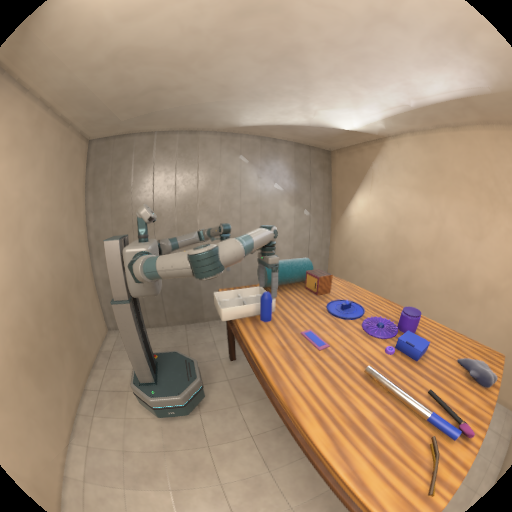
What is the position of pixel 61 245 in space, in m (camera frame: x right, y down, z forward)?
(-1.695, -0.092, 1.145)

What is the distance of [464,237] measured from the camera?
1.053 meters

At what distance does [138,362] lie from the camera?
1010 millimetres

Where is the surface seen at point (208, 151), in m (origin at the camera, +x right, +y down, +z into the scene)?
(-0.538, -1.184, 2.002)

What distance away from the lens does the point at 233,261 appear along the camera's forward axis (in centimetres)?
63.8

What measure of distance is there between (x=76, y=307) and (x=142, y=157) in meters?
1.692

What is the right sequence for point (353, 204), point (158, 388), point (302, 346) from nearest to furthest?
1. point (302, 346)
2. point (158, 388)
3. point (353, 204)

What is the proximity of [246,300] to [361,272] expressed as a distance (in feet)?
5.794

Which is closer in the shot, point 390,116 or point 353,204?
point 390,116

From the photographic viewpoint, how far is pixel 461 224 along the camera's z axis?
1069mm

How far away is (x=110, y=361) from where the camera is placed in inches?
57.40

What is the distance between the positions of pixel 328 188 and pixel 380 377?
2629mm

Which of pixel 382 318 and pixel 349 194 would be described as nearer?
pixel 382 318

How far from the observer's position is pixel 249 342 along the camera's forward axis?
3.144 ft

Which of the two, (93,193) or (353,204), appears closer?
(93,193)

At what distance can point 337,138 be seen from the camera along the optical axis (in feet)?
6.662

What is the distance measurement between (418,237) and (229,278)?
2.210m

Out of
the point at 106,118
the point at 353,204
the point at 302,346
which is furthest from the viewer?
the point at 353,204

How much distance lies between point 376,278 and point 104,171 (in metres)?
3.396

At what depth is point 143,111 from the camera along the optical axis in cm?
123.4

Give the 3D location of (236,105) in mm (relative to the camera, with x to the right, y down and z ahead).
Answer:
(-170, -1309, 1384)

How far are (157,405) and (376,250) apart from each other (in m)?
2.617

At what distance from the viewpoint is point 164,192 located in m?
1.935
